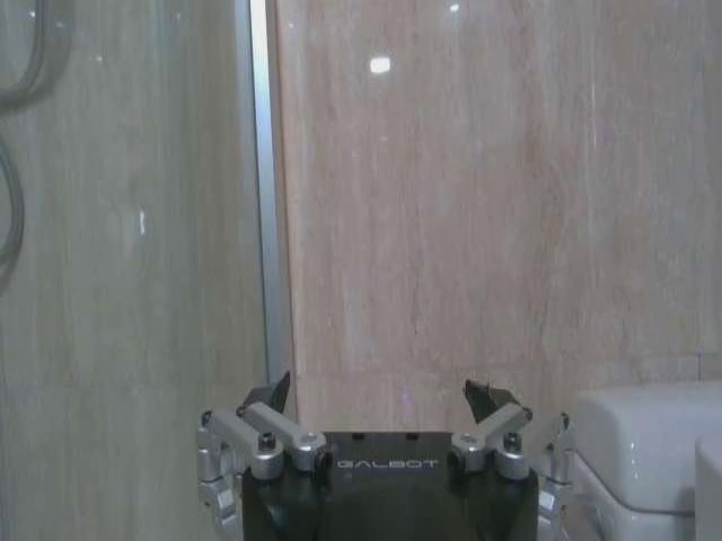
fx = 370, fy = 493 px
range to the beige stone wall located at (474, 203):
52.2 cm
less depth (the spot at (382, 488) vs the spot at (318, 406)):
The spot at (382, 488)
the spot at (172, 454) depth from viewpoint:
54.5 cm
the partition located at (263, 192) camera range:
51.1 cm
